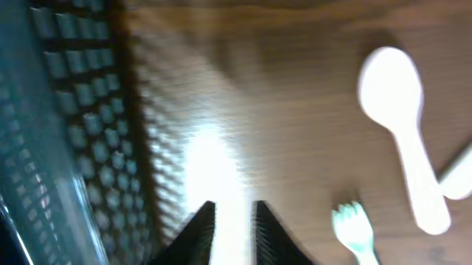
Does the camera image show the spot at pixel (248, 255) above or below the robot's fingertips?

The spot at pixel (248, 255) appears below the robot's fingertips in the camera image.

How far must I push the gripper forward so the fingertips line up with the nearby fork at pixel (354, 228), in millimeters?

Around 68 millimeters forward.

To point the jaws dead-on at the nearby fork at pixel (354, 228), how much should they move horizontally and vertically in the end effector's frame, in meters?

To line the gripper up with the nearby fork at pixel (354, 228) in its own frame, it should move 0.095 meters to the right and 0.077 meters down.

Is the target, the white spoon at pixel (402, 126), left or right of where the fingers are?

It's right for the white spoon at pixel (402, 126).

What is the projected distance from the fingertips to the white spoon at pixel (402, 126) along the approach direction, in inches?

2.9 inches along the approach axis.

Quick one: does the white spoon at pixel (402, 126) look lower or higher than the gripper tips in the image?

In the image, the white spoon at pixel (402, 126) appears higher than the gripper tips.

